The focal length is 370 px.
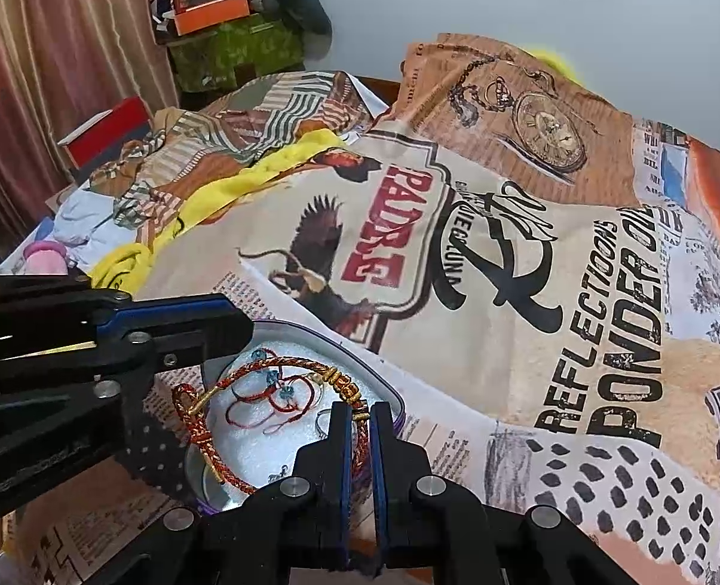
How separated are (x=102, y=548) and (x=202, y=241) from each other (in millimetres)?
235

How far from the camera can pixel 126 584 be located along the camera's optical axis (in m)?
0.040

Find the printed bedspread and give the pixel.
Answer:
(573, 286)

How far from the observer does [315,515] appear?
0.225 ft

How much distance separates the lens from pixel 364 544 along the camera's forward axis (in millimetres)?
120

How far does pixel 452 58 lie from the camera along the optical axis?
18.15 inches

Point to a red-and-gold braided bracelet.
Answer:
[203, 437]

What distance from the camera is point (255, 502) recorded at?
67 mm

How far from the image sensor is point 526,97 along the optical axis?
442 mm

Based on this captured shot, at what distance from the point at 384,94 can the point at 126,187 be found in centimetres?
63.6

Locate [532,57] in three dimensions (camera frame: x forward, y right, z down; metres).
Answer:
(0.522, 0.312, -0.436)

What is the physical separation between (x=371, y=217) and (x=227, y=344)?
0.164 metres

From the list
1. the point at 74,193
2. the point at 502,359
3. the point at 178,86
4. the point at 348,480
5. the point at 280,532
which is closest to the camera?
the point at 280,532

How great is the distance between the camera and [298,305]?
8.85 inches

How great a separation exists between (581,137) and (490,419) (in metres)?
0.499

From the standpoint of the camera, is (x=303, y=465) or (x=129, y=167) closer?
(x=303, y=465)

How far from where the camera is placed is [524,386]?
7.46 inches

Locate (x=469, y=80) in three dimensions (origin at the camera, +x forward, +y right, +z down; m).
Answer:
(0.440, 0.152, -0.298)

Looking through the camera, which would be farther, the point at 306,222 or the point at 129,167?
the point at 129,167
